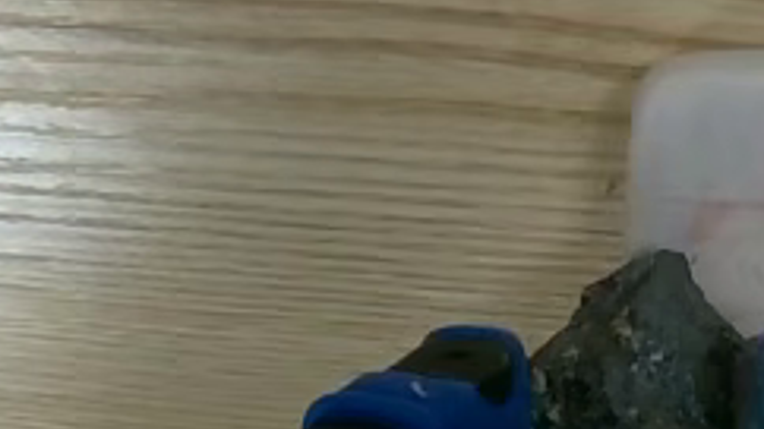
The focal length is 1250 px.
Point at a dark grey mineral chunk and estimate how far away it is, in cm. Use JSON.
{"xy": [639, 373], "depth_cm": 13.2}
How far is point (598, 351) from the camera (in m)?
0.133
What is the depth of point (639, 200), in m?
0.112
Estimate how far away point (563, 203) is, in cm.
12.6
